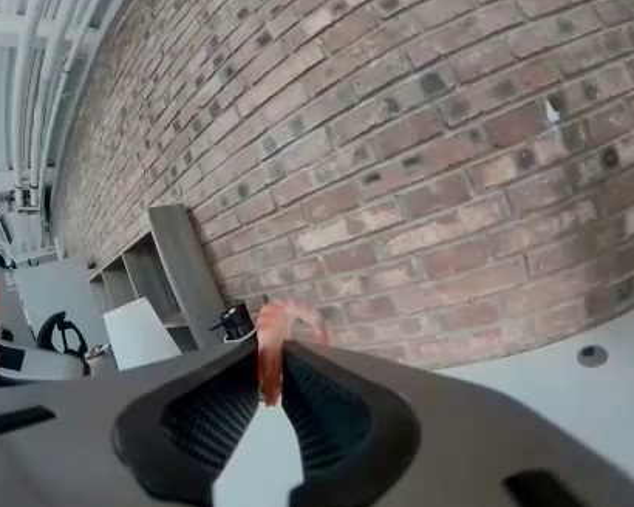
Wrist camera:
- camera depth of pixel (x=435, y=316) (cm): 44.9
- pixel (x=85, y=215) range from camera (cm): 113.7
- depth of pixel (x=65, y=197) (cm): 136.5
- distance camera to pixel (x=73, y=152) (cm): 106.1
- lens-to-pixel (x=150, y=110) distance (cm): 60.1
